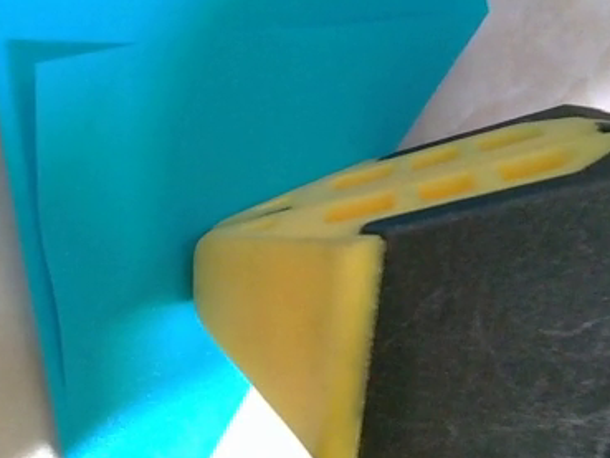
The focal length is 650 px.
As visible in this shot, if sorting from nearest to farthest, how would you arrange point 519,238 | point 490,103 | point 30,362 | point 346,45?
point 519,238 < point 30,362 < point 346,45 < point 490,103

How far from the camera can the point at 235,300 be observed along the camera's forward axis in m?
0.097

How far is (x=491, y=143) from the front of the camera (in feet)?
0.351

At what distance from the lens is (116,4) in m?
0.092

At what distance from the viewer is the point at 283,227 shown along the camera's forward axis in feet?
0.303

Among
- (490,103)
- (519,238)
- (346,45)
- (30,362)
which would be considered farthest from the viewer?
(490,103)

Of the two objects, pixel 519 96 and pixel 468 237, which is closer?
pixel 468 237

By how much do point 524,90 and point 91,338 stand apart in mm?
117

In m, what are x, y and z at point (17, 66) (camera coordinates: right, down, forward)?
(-0.037, -0.021, 0.084)

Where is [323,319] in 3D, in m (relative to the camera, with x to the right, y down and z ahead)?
(0.002, 0.011, 0.081)

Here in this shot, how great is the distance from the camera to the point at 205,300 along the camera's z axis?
0.343 ft

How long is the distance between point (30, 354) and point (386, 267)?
0.181 ft

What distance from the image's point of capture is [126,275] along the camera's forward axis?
100 millimetres

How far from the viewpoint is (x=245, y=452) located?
12.6 centimetres

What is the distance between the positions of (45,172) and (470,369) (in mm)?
62

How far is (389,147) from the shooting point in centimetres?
13.3

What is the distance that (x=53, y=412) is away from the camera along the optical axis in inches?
3.87

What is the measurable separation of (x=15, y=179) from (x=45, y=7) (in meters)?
0.023

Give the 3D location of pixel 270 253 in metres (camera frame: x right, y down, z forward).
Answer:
(-0.005, 0.003, 0.088)

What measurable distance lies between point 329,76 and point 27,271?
0.062 meters

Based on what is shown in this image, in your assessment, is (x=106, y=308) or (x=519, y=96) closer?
(x=106, y=308)

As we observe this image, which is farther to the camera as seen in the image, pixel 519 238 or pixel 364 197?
pixel 364 197

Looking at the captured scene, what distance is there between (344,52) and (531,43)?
0.198 feet
